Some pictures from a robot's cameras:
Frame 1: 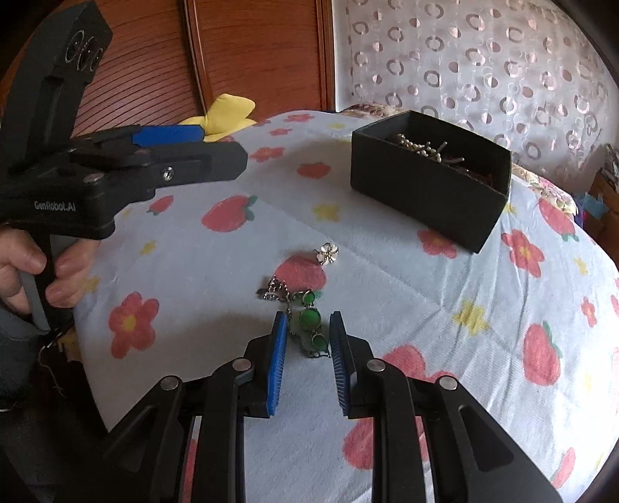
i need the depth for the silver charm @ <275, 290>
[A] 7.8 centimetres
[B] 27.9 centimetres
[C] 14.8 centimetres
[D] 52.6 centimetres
C
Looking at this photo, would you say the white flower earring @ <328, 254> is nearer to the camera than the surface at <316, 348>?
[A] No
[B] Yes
A
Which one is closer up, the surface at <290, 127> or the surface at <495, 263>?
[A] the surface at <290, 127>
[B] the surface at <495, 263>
B
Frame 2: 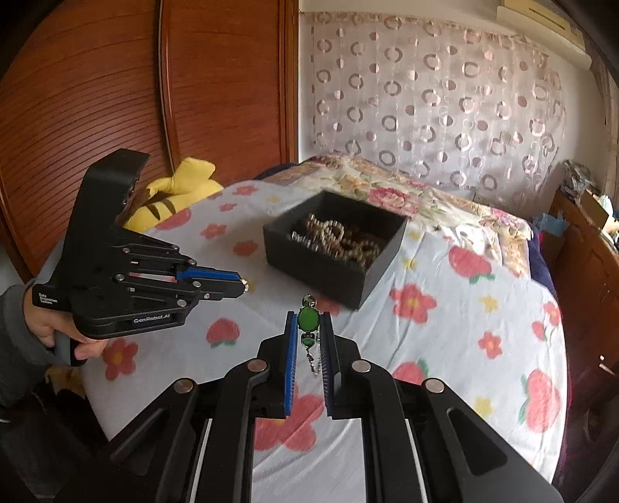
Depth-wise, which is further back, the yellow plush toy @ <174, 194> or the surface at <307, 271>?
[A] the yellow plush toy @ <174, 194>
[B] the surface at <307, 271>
A
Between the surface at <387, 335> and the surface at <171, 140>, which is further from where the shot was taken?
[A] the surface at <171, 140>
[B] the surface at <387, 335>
A
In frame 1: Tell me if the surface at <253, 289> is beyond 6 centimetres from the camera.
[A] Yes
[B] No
A
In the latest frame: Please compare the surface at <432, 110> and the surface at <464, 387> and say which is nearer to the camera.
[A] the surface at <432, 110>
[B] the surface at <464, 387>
B
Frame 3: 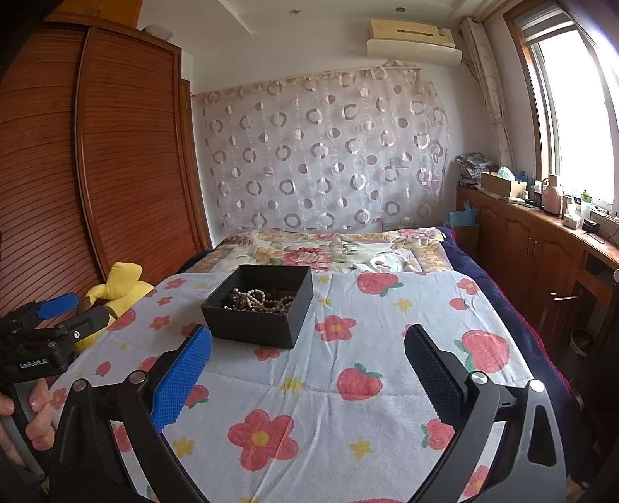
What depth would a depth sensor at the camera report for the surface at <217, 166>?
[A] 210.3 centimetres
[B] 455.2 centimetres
A
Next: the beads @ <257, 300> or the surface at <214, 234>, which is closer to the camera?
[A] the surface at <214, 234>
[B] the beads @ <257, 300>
B
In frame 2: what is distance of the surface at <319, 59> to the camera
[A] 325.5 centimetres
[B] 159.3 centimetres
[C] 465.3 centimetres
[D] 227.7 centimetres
B
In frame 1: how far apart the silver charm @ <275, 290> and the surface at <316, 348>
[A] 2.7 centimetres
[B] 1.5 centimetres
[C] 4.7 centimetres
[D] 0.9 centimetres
C
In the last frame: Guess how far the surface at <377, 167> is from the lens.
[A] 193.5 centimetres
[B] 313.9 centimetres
A
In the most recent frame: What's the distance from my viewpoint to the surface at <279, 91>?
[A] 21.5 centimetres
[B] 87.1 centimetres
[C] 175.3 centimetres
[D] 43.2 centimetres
C
